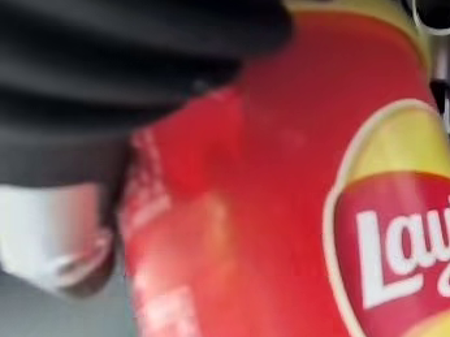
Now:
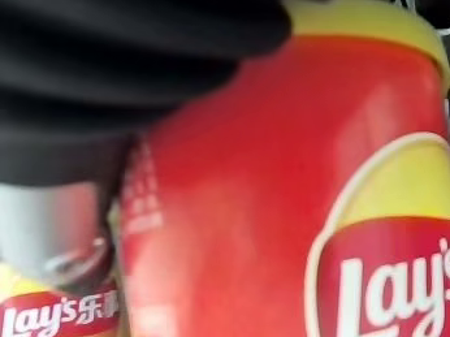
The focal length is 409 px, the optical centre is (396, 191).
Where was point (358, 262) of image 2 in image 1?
moved
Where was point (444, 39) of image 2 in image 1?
on the gripper
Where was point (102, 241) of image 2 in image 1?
on the gripper
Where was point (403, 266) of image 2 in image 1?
moved
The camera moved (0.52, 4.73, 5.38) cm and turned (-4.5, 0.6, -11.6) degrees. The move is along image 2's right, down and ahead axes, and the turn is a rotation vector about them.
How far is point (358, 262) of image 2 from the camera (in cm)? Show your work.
Match in image 1: it moved, so can't triangulate
Estimated depth ≈ 6.6 cm
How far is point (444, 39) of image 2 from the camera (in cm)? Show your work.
Match in image 1: it moves with the camera, so can't triangulate
Estimated depth ≈ 12.8 cm
